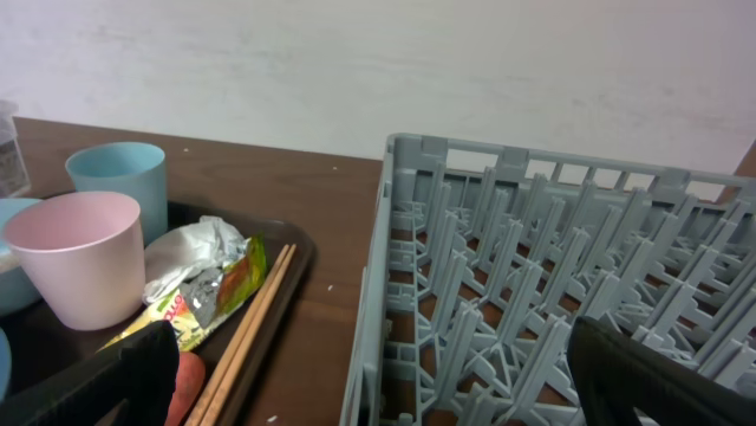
### How far apart are the jaw tips and the pinkish-white plastic cup seen at x=75, y=236?
A: 13.9 cm
B: 30.0 cm
C: 6.5 cm
B

